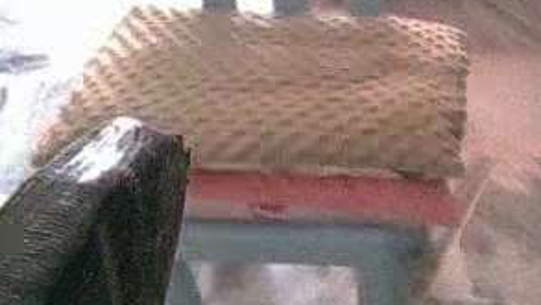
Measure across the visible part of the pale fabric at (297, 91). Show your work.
True size ≈ 43.4 cm
Edges: (73, 83), (465, 98)
Size in pixels = √((465 − 73)² + (98 − 83)²) = 392 px
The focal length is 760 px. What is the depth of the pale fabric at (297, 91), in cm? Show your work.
Depth = focal length × true size / size in pixels = 760 × 43.4 / 392 = 84.1 cm
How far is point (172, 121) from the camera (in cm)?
76.7
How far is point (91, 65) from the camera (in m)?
0.869
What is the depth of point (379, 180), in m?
0.746
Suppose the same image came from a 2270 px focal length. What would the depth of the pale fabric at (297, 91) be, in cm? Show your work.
Depth = focal length × true size / size in pixels = 2270 × 43.4 / 392 = 251.3 cm
